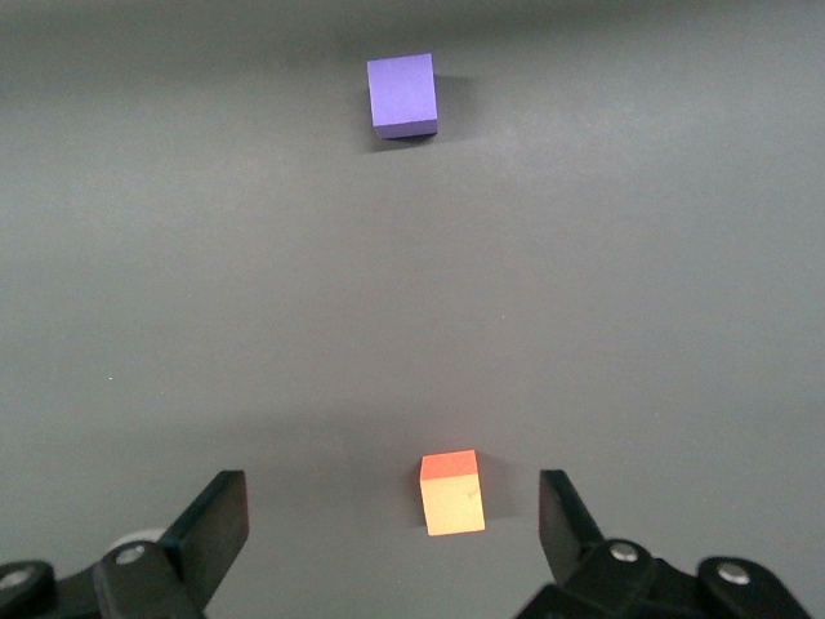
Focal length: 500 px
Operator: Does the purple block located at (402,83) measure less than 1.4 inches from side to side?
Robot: No
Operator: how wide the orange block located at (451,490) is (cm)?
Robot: 5.9
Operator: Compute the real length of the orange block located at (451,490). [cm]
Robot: 8.3
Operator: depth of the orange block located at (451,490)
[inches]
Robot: 20.3
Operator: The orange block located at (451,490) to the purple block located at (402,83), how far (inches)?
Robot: 16.0
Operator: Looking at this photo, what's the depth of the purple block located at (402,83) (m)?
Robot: 0.467
